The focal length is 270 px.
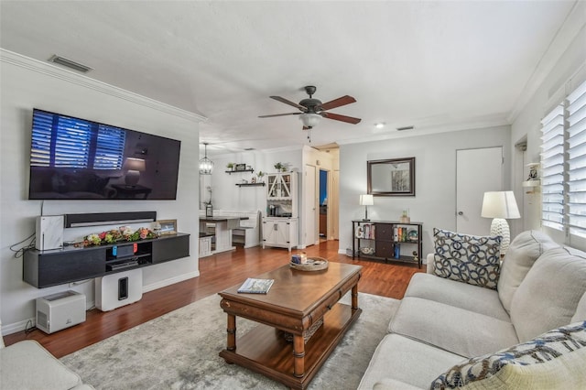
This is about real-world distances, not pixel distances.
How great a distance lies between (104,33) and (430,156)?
16.3 feet

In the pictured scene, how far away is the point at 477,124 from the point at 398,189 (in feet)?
5.50

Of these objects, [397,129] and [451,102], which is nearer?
[451,102]

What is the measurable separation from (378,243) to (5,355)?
486 cm

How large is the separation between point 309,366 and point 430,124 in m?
4.39

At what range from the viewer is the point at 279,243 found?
646 centimetres

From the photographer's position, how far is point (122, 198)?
3.15 meters

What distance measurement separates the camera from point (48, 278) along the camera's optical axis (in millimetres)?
2375

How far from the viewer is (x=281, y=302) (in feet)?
5.82

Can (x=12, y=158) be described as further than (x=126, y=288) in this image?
No

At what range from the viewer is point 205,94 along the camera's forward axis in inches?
129

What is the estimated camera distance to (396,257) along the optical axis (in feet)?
16.3

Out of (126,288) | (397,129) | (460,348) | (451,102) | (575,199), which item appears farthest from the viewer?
(397,129)

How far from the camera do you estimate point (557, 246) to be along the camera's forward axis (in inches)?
66.4

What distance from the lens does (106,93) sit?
3.06 m

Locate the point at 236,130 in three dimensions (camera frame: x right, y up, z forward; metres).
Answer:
(-1.06, 1.22, 5.00)

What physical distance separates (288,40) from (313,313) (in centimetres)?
211

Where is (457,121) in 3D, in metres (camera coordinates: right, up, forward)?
(2.76, 1.24, 4.45)

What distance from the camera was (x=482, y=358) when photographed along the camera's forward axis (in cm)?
64

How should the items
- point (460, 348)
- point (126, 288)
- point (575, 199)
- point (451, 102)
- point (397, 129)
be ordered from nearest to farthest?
1. point (460, 348)
2. point (575, 199)
3. point (126, 288)
4. point (451, 102)
5. point (397, 129)

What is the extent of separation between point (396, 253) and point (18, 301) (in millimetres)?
5181

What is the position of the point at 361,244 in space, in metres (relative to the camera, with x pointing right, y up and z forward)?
(1.44, -1.05, 5.60)

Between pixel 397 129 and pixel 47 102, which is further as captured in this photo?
pixel 397 129
